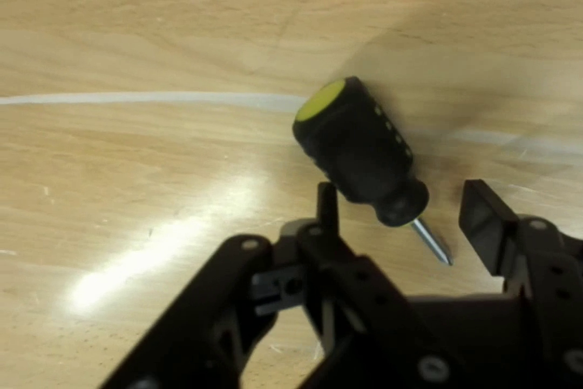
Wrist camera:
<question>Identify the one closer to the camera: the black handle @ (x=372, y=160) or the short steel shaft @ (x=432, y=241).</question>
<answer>the black handle</answer>
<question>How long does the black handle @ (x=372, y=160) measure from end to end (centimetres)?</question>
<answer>approximately 6.6 cm</answer>
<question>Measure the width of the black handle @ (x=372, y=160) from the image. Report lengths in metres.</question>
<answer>approximately 0.033 m</answer>
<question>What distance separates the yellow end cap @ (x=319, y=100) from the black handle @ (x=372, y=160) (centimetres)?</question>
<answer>approximately 3.1 cm</answer>
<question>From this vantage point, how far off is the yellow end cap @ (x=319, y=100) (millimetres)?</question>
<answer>approximately 155 mm</answer>
